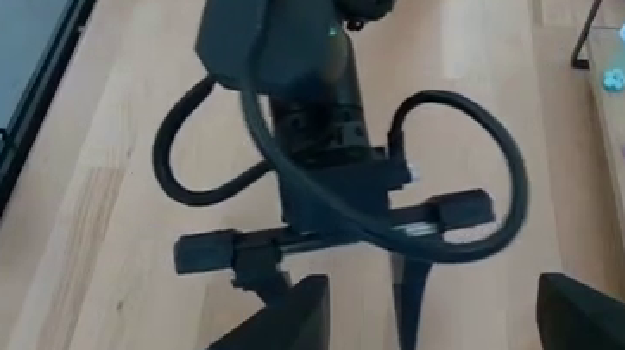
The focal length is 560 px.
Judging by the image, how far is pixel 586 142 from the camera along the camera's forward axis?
491 mm

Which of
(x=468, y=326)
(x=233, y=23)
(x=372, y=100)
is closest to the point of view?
(x=233, y=23)

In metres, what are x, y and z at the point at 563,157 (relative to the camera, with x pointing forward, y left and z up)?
(0.484, -0.228, 0.016)

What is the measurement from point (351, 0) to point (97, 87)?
1.170 ft

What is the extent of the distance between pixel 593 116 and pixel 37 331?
0.51 m

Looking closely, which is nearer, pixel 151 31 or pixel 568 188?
pixel 568 188

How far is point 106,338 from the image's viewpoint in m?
0.44

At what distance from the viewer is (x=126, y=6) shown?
647 millimetres

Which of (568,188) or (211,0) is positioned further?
(568,188)

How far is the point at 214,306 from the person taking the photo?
443 millimetres

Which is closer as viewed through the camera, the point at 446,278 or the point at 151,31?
the point at 446,278

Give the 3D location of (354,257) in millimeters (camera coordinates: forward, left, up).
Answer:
(453, -36, -68)

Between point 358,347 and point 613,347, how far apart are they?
35.7 cm

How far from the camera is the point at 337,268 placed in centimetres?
44.9

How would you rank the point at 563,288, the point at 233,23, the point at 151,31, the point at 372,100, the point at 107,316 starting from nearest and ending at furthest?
the point at 563,288 → the point at 233,23 → the point at 107,316 → the point at 372,100 → the point at 151,31

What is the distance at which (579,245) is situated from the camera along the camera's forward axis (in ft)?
1.43

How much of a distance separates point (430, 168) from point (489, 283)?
0.387ft

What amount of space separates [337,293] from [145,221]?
0.581ft

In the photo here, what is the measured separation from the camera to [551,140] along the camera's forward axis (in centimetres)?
49.5

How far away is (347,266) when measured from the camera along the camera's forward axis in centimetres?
44.9

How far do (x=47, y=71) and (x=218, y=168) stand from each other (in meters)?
0.22

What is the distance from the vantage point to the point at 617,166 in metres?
0.42

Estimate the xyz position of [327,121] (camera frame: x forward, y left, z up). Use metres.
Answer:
(0.319, -0.010, 0.030)
